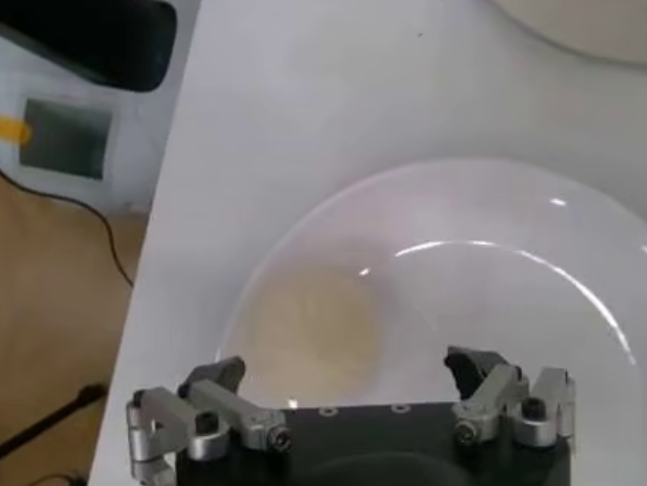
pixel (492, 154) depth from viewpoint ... 33cm
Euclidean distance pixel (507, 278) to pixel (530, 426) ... 18cm
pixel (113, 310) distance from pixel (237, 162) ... 87cm
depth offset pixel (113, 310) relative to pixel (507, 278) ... 77cm
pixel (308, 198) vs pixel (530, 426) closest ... pixel (530, 426)
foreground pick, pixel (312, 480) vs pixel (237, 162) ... pixel (312, 480)
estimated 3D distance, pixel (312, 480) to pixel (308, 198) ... 22cm
